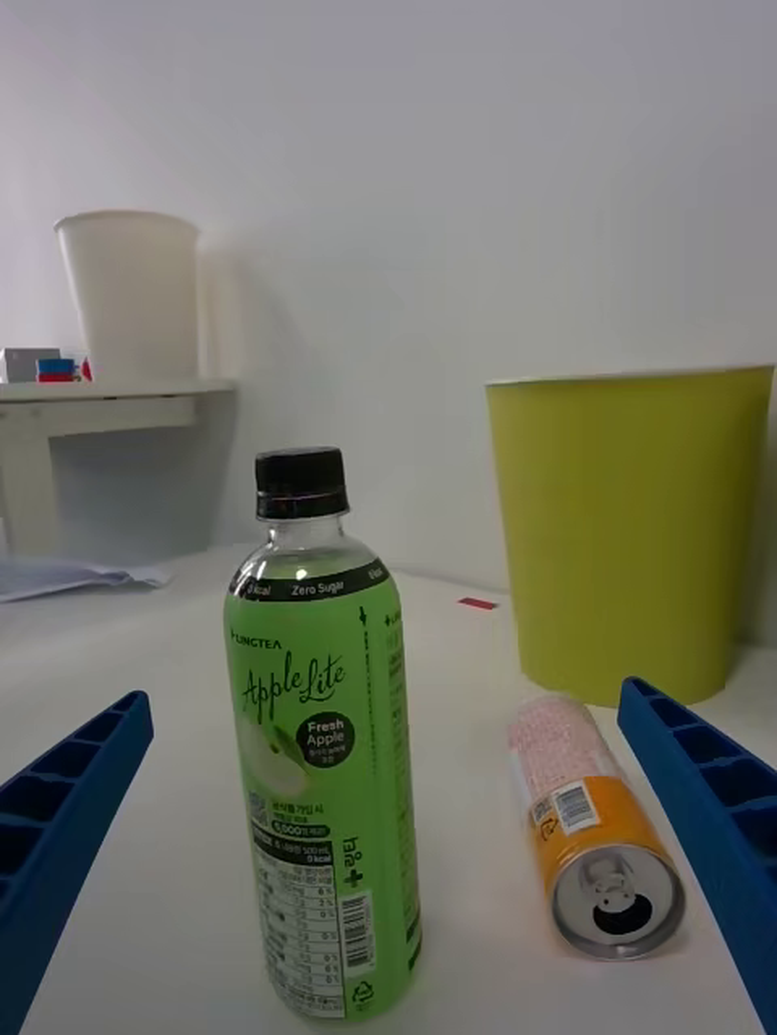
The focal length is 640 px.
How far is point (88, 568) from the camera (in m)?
0.814
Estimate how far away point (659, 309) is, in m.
0.523
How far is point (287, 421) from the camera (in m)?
0.933
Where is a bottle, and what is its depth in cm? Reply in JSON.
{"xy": [314, 641], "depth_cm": 19.9}
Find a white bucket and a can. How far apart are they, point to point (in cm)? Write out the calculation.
White bucket: pixel (133, 293), depth ≈ 90.1 cm
Can: pixel (606, 878), depth ≈ 24.4 cm
Gap across the image ≈ 64.3 cm
Depth gap = 90.1 - 24.4 = 65.7 cm
Straight-line distance = sqrt(gap across the image^2 + depth gap^2) = sqrt(64.3^2 + 65.7^2) = 91.9 cm
